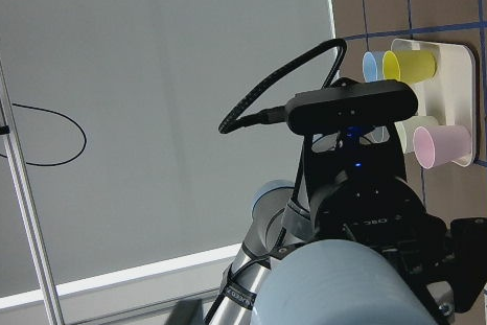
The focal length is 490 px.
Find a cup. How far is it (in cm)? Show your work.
Position in the image: (440, 145)
Endpoints: (414, 147), (470, 147)
Size in pixels = 470 − 414 = 56 px
True size ≈ 10.0 cm
Depth = focal length × true size ÷ size in pixels = 490 × 10.0 ÷ 56 = 87.5 cm
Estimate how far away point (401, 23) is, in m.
1.052
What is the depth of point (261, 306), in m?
0.190
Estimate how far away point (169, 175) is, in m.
2.316
